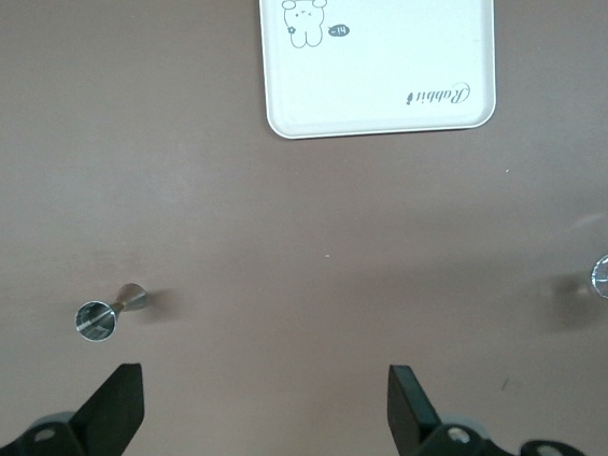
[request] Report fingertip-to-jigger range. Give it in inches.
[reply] 15.5
